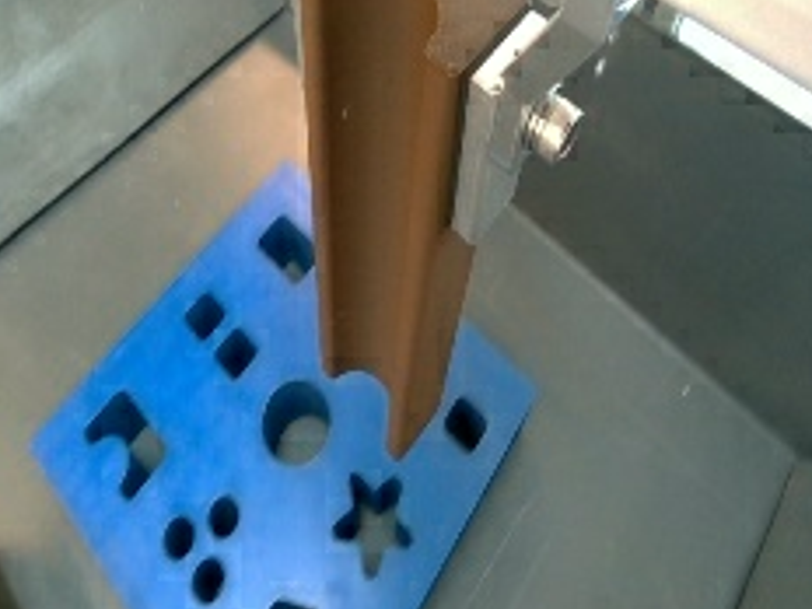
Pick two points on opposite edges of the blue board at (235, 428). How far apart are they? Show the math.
Actual size ≈ 23.1 cm
Edge pixels: (126, 332), (426, 596)
Size in pixels = √((426 − 126)² + (596 − 332)²) = 400 px
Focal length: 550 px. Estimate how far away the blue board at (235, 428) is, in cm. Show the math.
Distance = focal length × actual size / size in pixels = 550 × 23.1 / 400 = 31.8 cm
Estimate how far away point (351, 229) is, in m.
0.174
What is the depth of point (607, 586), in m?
0.343
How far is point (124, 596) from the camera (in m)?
0.300
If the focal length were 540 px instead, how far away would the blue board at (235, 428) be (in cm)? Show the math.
Distance = focal length × actual size / size in pixels = 540 × 23.1 / 400 = 31.2 cm
